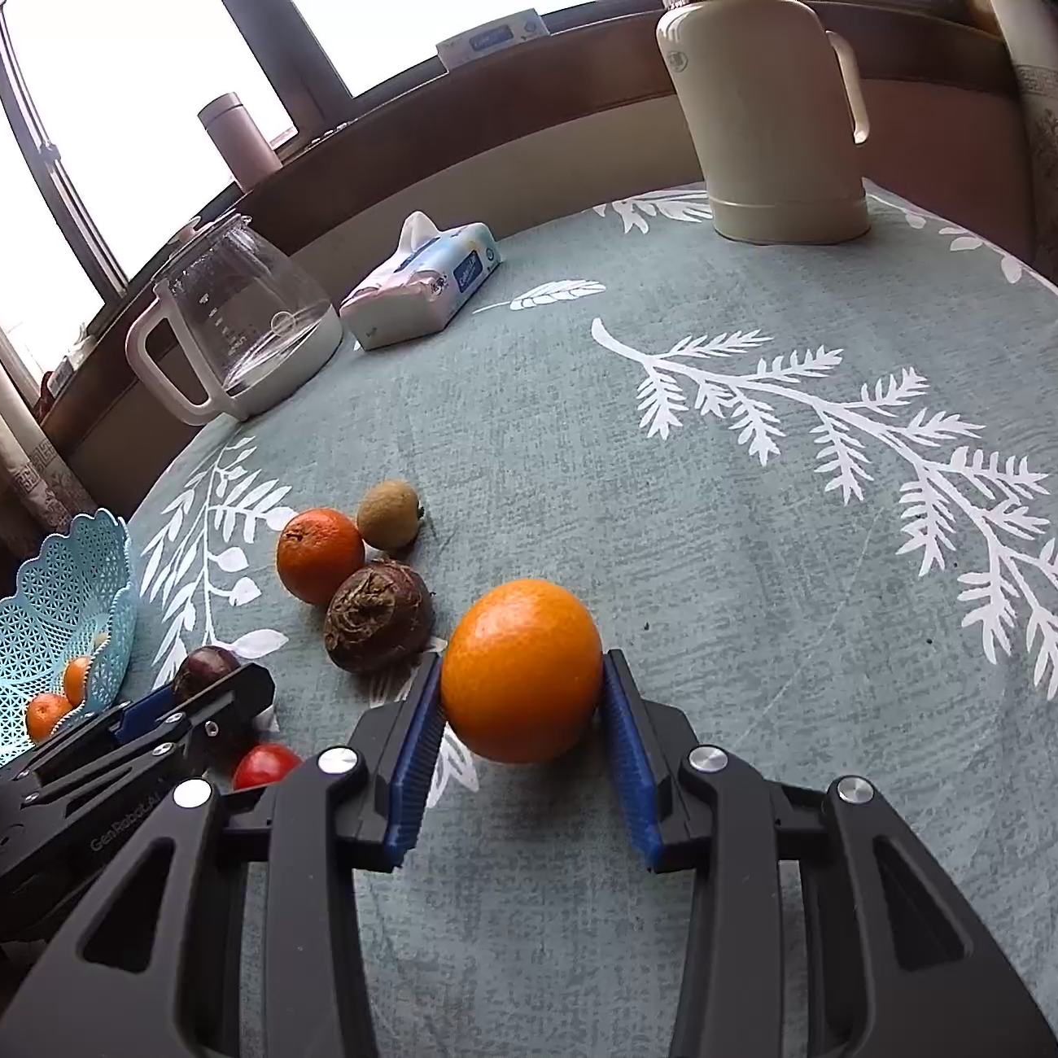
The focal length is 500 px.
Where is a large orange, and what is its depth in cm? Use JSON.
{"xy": [520, 666], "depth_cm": 10.1}
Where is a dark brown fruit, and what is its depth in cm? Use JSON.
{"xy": [380, 611], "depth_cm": 15.7}
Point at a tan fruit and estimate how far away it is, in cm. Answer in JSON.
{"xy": [389, 512], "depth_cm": 19.3}
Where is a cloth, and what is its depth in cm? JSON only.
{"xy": [819, 483], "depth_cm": 14.0}
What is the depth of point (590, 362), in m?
0.235
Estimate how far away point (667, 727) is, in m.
0.087
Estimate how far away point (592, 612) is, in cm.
14.7
